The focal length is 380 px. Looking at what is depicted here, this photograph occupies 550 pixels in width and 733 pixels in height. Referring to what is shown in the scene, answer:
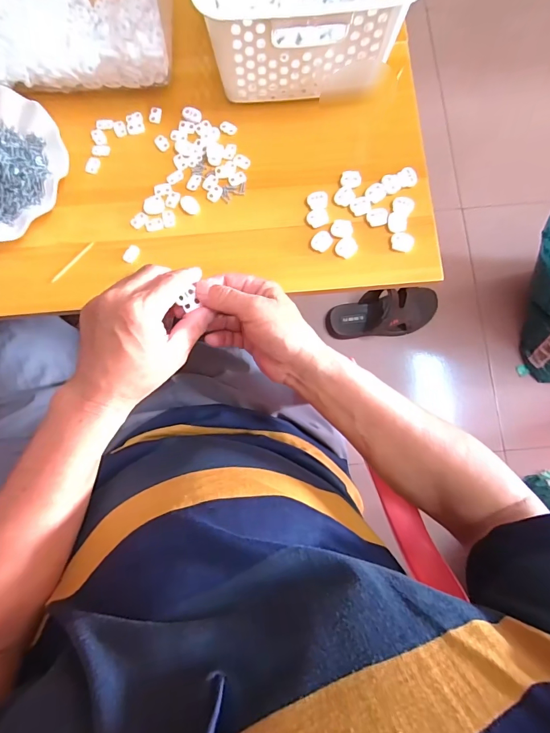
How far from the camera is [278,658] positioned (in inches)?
7.68

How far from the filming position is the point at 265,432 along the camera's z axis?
1.420ft

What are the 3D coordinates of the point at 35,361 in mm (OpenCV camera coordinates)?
(-302, -6, 484)

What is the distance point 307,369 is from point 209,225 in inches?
8.22

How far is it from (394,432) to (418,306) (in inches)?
23.42

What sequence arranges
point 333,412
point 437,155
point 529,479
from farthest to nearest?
point 437,155
point 529,479
point 333,412

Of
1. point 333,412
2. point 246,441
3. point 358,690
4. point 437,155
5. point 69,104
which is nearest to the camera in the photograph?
point 358,690

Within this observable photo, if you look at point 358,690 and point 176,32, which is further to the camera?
point 176,32

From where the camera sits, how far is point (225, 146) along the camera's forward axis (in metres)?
0.431

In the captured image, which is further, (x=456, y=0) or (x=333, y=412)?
(x=456, y=0)

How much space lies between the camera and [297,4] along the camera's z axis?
1.389ft

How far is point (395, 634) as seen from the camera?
202mm

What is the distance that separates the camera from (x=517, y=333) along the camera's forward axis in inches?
34.10

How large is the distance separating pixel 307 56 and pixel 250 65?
0.189ft

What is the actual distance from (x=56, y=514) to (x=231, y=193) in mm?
356

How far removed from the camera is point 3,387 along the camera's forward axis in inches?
18.33

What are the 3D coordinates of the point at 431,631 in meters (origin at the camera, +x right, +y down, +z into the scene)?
(0.083, 0.141, 0.204)

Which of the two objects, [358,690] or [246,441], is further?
[246,441]

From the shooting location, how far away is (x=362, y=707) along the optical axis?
0.169 metres

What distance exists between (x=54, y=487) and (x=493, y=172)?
1.068m

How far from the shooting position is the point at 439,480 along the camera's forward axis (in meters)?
0.334

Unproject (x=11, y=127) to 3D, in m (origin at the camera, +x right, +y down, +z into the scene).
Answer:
(-0.298, -0.270, 0.434)

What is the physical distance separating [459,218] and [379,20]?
69.8cm
